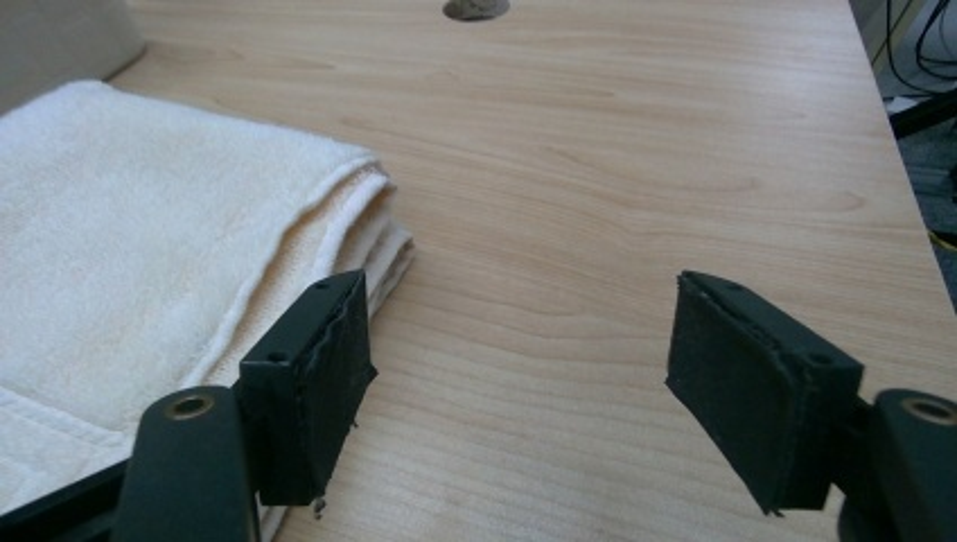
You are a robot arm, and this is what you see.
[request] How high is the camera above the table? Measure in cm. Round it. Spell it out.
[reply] fifteen centimetres
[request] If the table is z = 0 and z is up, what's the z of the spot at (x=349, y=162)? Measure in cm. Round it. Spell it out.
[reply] five centimetres
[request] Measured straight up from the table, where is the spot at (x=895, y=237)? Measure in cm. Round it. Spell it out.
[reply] zero centimetres
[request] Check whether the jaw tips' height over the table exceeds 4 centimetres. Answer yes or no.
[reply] yes
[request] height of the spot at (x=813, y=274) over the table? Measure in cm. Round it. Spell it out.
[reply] zero centimetres
